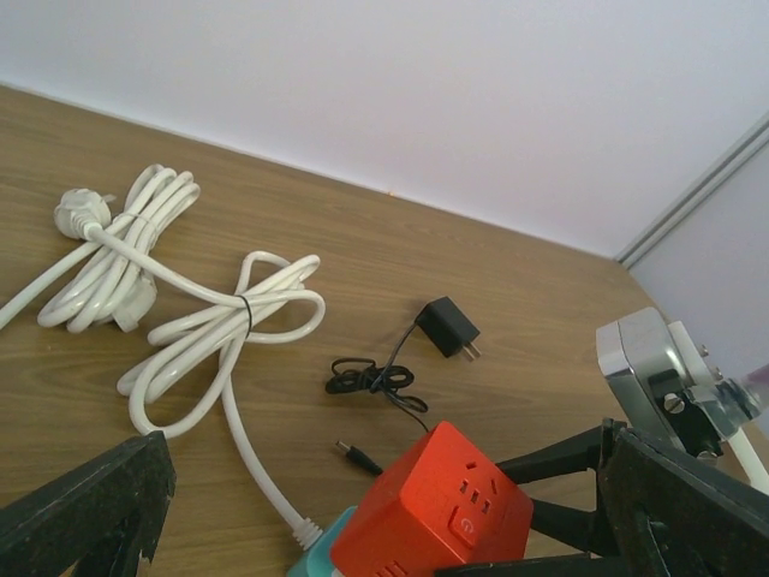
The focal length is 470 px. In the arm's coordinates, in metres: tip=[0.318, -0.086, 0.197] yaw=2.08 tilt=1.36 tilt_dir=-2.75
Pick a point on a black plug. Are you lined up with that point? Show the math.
Black plug: at (447, 327)
Where the gripper would land if lowered vertically: below the image
Gap right in the image: about 0.148 m
Gap up in the image: about 0.256 m
Image right, in the arm's axes = (cos(yaw), sin(yaw)) = (cos(2.08), sin(2.08)) = (-0.487, 0.873)
Image up, in the arm's axes = (-sin(yaw), cos(yaw)) = (-0.873, -0.487)
Move = gap right * image right + gap up * image up = 0.148 * (-0.487, 0.873) + 0.256 * (-0.873, -0.487) = (-0.296, 0.005) m
New position = tip + move = (0.318, -0.086) + (-0.296, 0.005) = (0.022, -0.081) m
Distance to move = sqrt((-0.296)^2 + 0.005^2) = 0.296 m
Lined up (within 0.02 m)? 0.296 >= 0.02, so no
